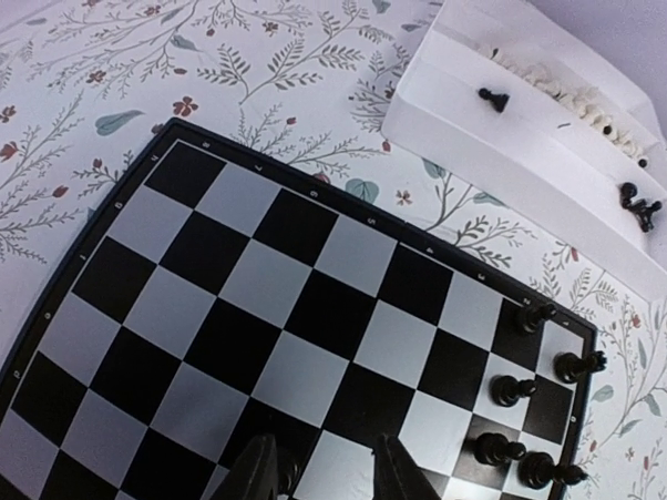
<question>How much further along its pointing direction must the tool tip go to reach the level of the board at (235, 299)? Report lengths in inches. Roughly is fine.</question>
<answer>3 in</answer>
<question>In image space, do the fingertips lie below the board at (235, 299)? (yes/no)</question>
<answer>Yes</answer>
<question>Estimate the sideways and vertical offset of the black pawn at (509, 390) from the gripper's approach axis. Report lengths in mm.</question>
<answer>86 mm to the right, 35 mm down</answer>
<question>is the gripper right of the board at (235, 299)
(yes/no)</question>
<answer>Yes</answer>
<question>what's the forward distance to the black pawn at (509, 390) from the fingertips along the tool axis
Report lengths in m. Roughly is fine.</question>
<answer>0.05 m</answer>
